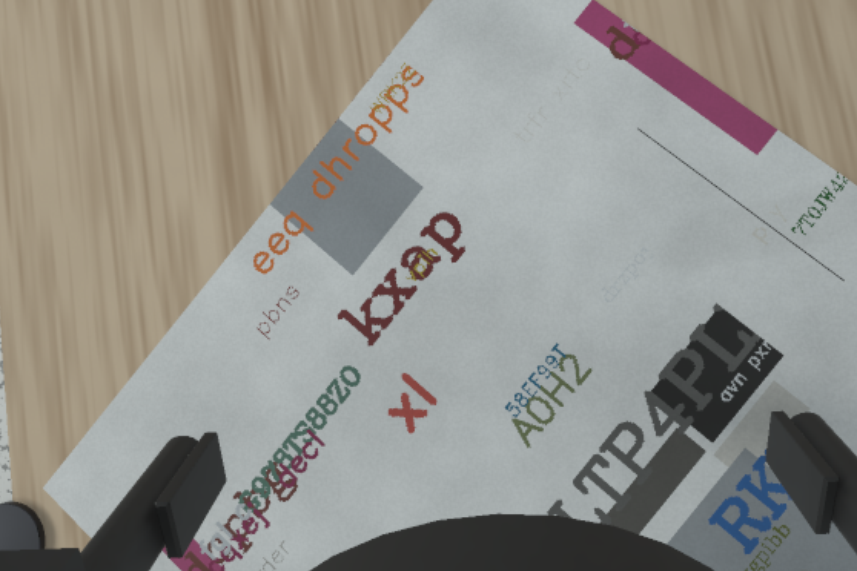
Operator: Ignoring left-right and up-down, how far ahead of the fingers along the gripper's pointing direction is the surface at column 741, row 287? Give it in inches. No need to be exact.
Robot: 2 inches.
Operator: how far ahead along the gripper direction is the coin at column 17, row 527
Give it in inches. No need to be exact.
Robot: The coin at column 17, row 527 is 2 inches ahead.
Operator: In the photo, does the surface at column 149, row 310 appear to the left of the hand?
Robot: yes
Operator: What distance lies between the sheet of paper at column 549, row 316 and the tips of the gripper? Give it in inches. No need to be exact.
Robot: That's about 2 inches.
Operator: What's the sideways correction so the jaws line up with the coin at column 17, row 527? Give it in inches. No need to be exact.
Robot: It comes to 5 inches to the left.
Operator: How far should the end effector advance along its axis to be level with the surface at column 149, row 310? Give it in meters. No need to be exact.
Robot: Something like 0.07 meters.
